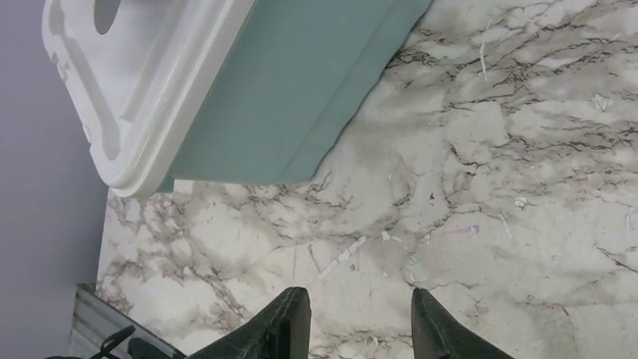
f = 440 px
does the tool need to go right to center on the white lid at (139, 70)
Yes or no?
no
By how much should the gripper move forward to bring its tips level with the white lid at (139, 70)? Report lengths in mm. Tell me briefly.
The axial distance from the jaws to the white lid at (139, 70) is 141 mm.
